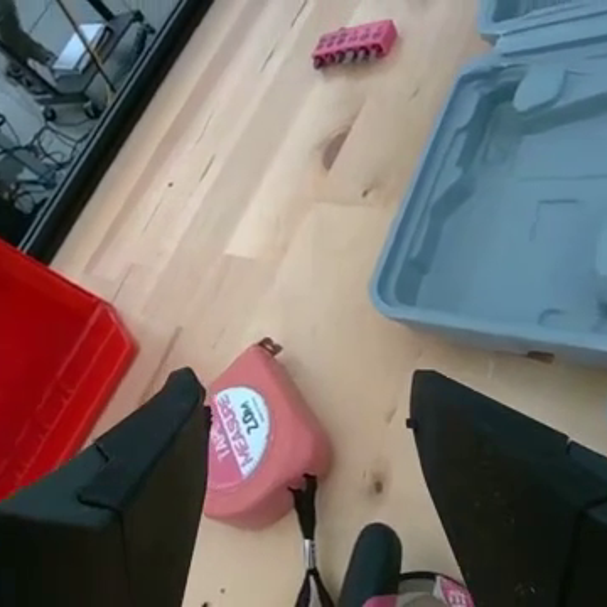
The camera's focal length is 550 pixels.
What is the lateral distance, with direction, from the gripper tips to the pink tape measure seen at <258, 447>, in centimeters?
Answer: left by 1.2 cm
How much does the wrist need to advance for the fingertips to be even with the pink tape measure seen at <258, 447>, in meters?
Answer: 0.071 m
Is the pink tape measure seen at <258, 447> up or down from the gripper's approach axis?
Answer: down
